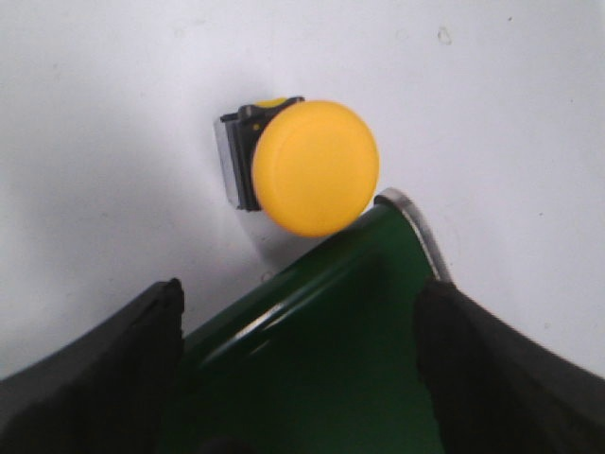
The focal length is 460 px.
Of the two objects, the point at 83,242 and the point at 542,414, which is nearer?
the point at 542,414

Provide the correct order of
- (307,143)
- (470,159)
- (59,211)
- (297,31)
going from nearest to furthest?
(307,143)
(59,211)
(297,31)
(470,159)

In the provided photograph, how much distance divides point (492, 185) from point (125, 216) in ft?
0.620

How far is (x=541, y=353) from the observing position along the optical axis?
3.16 inches

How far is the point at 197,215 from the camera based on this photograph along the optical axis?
199 mm

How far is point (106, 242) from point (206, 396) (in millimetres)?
81

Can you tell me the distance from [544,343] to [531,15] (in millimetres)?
194

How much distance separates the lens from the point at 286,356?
0.483 ft

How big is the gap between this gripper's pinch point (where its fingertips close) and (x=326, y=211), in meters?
0.038

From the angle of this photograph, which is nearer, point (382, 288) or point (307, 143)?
point (307, 143)

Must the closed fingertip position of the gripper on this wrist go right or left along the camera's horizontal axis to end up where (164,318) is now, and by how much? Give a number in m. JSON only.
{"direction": "left", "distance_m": 0.028}

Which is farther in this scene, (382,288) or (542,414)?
(382,288)

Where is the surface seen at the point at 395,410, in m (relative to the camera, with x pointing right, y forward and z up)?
(0.032, 0.165, -0.071)

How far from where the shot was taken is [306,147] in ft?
0.430

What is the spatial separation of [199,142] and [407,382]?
123 millimetres

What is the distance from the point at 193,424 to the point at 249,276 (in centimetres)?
8.0

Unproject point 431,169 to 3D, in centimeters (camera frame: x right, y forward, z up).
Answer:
(6.6, 24.1, 2.0)

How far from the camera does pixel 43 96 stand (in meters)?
0.171

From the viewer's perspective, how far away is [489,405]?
8.1 centimetres

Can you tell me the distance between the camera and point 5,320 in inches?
7.03

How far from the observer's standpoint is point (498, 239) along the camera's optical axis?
266 mm

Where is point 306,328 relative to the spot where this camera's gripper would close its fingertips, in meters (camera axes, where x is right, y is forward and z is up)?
(0.002, 0.032, -0.005)

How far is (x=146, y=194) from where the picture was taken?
190 millimetres

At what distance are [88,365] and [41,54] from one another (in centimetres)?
13.9

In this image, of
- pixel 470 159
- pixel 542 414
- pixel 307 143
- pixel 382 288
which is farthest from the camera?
pixel 470 159

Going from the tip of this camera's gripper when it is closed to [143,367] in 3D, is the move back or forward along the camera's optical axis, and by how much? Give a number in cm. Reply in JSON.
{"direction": "back", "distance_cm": 2.9}

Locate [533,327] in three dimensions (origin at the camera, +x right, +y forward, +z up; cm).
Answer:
(14.1, 28.8, -7.3)
